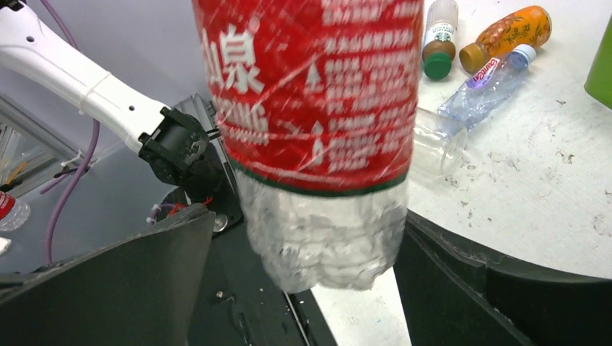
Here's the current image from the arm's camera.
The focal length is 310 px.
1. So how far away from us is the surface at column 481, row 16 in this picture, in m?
about 0.577 m
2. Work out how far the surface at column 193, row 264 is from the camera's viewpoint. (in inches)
about 4.9 in
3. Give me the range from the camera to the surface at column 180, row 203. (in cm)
about 53.3 cm
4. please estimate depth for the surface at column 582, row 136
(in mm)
about 384 mm
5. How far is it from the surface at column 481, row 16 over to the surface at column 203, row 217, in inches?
about 25.9 in
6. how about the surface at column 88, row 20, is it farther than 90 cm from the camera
nope
